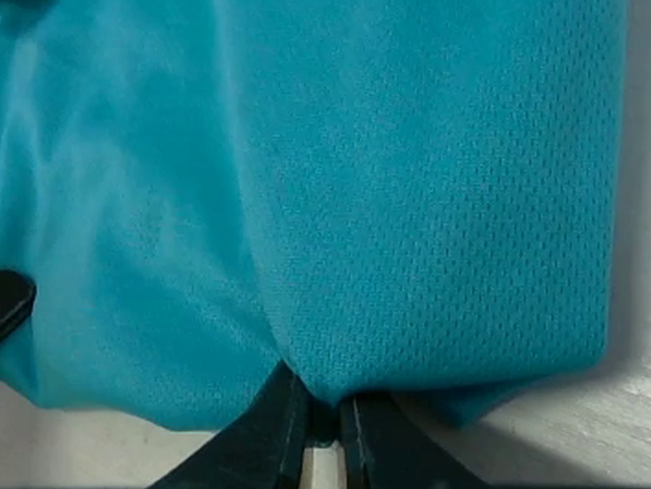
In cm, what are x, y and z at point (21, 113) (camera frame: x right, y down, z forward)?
(-10.4, -4.5, 25.0)

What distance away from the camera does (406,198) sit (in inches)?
5.24

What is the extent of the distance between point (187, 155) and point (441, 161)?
0.278ft

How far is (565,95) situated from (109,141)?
0.14 m

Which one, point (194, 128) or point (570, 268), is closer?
point (570, 268)

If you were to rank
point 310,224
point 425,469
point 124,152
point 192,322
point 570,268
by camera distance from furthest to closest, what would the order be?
1. point 124,152
2. point 192,322
3. point 310,224
4. point 570,268
5. point 425,469

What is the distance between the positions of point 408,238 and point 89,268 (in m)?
0.11

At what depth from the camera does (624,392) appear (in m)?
0.12

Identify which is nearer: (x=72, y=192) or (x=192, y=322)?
(x=192, y=322)

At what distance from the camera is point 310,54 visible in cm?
15.8

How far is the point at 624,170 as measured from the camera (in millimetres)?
126

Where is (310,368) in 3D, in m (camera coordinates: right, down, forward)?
(-0.003, 0.022, 0.131)

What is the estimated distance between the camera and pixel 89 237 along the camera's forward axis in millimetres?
209

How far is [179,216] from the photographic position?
18.6 centimetres

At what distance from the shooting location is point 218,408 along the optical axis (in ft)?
0.54

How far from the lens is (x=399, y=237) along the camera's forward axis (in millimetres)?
131

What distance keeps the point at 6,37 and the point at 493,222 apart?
0.22 meters

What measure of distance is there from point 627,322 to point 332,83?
74 millimetres

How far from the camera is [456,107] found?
0.13m

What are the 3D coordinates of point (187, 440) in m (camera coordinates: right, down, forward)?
(-0.035, 0.050, 0.182)

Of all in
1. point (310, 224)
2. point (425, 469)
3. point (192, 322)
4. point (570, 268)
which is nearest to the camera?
point (425, 469)

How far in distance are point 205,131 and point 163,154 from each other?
1.4 centimetres

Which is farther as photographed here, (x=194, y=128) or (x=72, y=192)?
(x=72, y=192)
